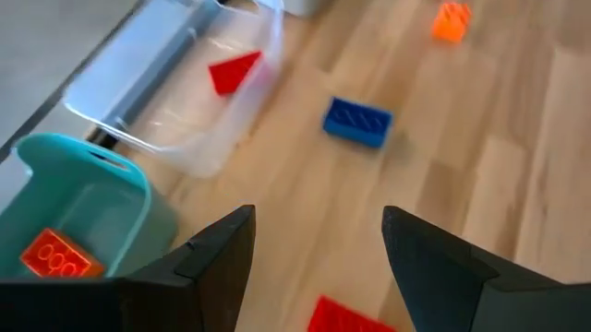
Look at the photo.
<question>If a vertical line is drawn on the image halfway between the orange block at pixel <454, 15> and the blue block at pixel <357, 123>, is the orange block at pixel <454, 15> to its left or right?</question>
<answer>right</answer>
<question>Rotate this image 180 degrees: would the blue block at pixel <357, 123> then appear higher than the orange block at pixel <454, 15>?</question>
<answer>yes</answer>
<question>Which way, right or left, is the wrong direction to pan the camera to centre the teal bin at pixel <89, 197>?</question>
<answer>right</answer>
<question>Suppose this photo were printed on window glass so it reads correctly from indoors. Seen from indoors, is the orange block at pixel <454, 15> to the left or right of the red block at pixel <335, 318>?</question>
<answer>right</answer>
